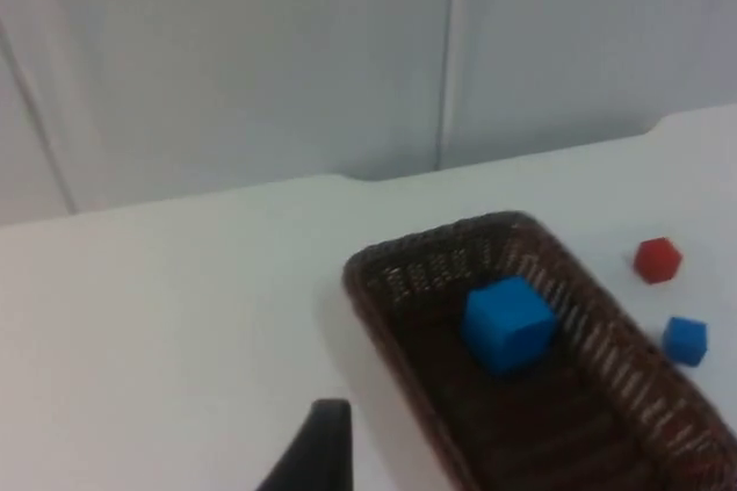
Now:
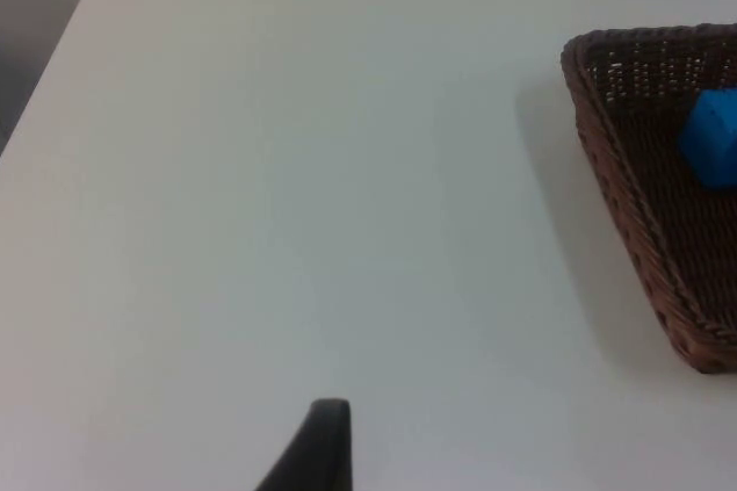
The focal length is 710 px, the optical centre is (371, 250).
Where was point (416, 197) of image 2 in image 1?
[232, 445]
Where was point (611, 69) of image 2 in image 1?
[390, 275]
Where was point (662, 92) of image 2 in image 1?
[438, 283]
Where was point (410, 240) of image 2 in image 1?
out of view
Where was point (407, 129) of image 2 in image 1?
[213, 366]
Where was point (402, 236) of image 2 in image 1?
out of view
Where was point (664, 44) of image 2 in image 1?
[430, 246]
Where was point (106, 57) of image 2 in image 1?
out of view
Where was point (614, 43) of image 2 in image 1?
[386, 256]
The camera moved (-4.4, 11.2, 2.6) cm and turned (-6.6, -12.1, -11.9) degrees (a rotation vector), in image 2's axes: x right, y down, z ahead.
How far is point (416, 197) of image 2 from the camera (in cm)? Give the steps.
In image 1: (232, 445)
Lens distortion: small
Corrected for the turn = (232, 445) rotated by (6.6, 12.1, 11.9) degrees = (357, 340)
Parallax in y = 340 − 197 = 143 px
Pixels from centre = 340 − 250 = 90 px
Depth = (focal length × move down − pixels from centre × move ahead) / parallax = (710 × 11.2 − 90 × 2.6) / 143 = (7952 − 234) / 143 = 7718 / 143 = 54.0 cm
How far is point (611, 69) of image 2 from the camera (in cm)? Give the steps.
In image 1: (390, 275)
Lens distortion: small
Corrected for the turn = (390, 275) rotated by (6.6, 12.1, 11.9) degrees = (545, 212)
Parallax in y = 212 − 69 = 143 px
Pixels from centre = 212 − 250 = -38 px
Depth = (focal length × move down − pixels from centre × move ahead) / parallax = (710 × 11.2 − (-38) × 2.6) / 143 = (7952 − (-98.8)) / 143 = 8050.8 / 143 = 56.3 cm
